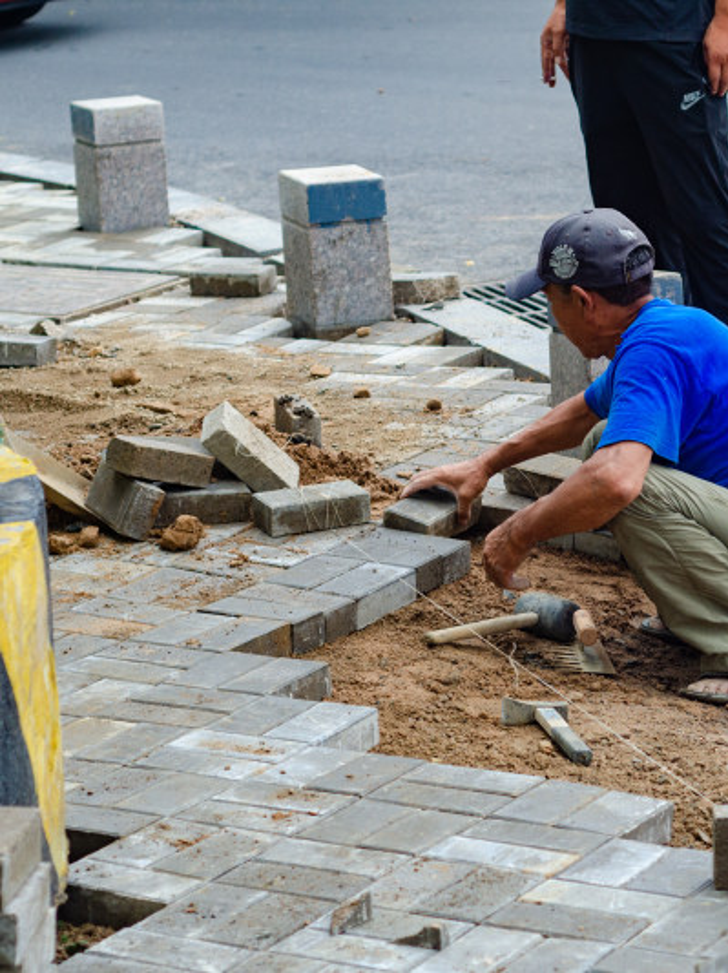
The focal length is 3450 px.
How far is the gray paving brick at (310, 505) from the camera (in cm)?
1034.4
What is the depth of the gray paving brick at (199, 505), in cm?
1053.9
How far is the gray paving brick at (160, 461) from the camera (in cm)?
1037.5
